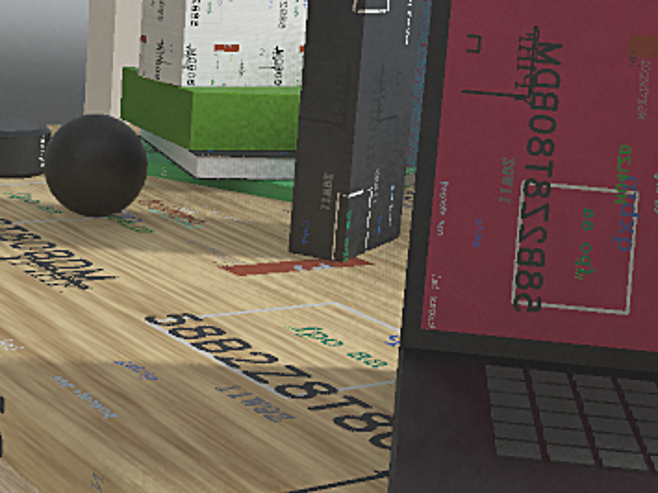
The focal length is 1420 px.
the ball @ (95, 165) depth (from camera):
88 cm
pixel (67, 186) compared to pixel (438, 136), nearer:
pixel (438, 136)
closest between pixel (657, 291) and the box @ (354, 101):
pixel (657, 291)
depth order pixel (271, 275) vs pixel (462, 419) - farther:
pixel (271, 275)
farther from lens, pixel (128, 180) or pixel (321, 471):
pixel (128, 180)
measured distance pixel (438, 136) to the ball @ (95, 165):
30 cm
